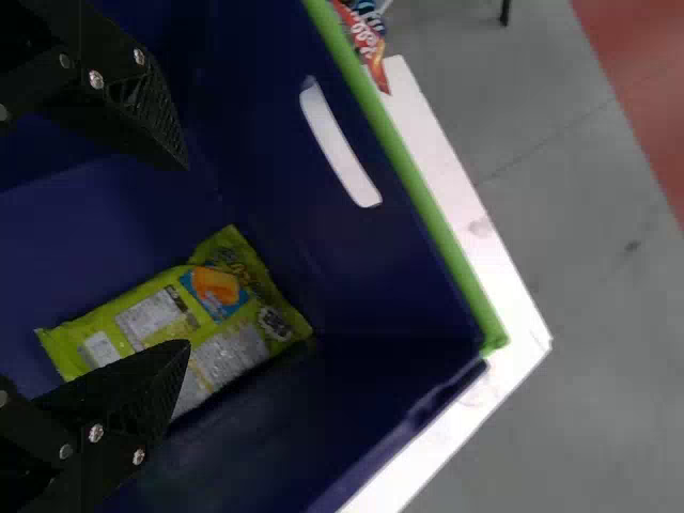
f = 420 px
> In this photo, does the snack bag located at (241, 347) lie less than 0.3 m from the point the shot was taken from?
Nope.
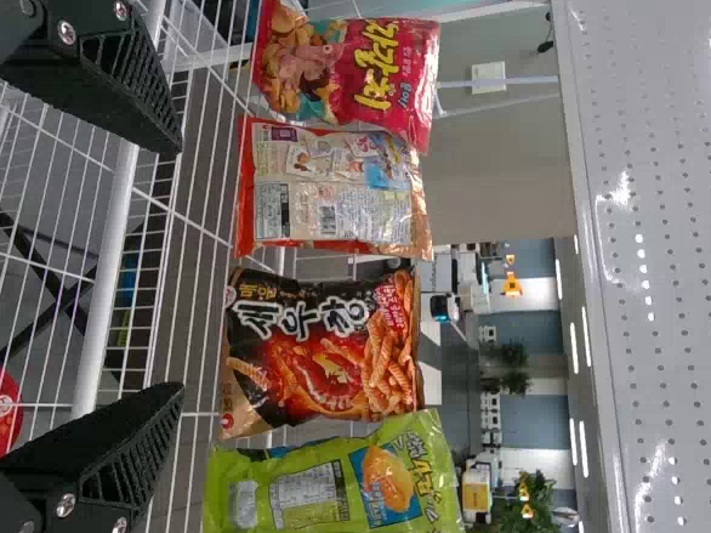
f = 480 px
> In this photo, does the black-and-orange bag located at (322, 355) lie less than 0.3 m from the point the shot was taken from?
Nope.
